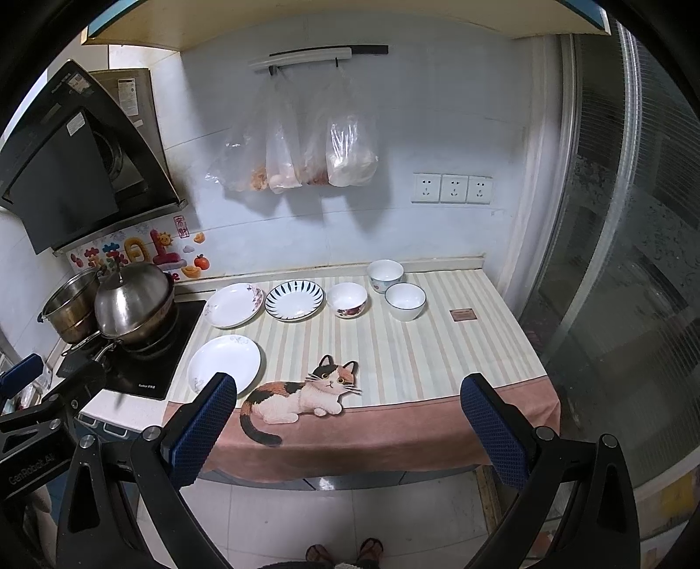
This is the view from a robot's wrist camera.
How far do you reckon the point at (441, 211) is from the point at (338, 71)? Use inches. 19.6
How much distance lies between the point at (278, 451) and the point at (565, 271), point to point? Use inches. 33.5
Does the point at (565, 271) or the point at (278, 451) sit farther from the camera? point at (565, 271)
